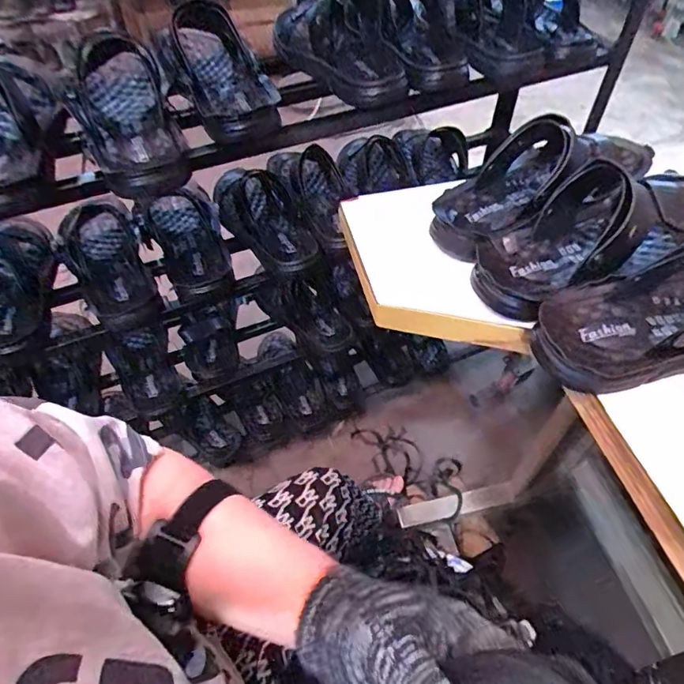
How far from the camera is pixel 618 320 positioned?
46.6 centimetres

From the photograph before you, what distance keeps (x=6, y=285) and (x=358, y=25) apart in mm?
655

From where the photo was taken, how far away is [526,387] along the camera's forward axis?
1274 mm

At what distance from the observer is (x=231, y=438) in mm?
1115

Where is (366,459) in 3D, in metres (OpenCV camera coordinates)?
(0.055, 0.268, 1.137)

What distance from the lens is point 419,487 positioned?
3.769ft

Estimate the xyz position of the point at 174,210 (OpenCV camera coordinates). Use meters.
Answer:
(-0.285, -0.223, 0.844)

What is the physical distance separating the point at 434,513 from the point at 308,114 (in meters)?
0.799

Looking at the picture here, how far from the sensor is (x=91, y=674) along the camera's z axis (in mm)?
240

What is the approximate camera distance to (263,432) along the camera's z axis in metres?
1.126

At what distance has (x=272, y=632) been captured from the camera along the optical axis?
312 mm

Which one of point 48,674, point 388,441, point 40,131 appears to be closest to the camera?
point 48,674

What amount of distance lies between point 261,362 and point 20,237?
1.561ft

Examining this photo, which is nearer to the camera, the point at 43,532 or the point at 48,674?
the point at 48,674

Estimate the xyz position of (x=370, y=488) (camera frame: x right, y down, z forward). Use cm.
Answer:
(6.3, 33.0, 112.0)

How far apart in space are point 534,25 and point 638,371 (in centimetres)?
60.1

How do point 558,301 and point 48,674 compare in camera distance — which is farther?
point 558,301

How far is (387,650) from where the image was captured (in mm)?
235

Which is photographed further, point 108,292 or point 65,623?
point 108,292

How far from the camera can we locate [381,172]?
92.1 cm

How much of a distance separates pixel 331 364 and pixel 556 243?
61.9 cm

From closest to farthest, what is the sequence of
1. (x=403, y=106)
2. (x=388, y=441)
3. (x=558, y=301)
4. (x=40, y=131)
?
(x=558, y=301), (x=40, y=131), (x=403, y=106), (x=388, y=441)

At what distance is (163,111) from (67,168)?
0.137m
